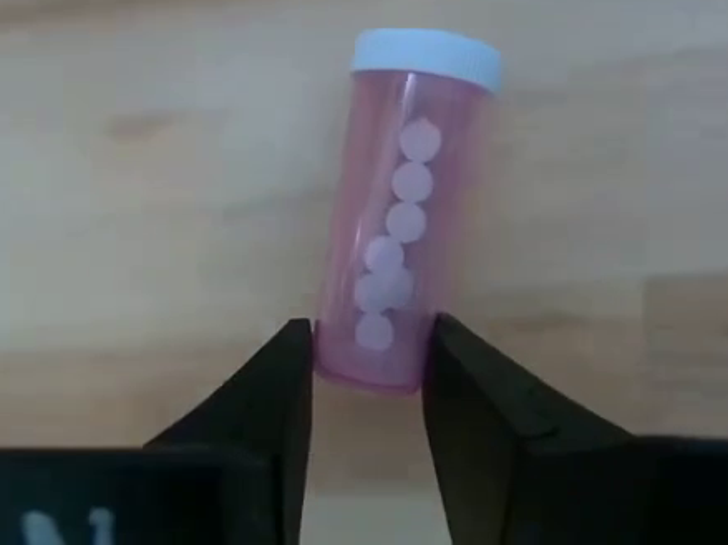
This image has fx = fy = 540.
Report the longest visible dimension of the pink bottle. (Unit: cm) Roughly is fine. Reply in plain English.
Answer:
Best guess, 6 centimeters.
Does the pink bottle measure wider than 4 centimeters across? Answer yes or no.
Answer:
No.
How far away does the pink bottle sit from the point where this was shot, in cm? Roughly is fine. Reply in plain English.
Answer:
That's 10 centimeters.
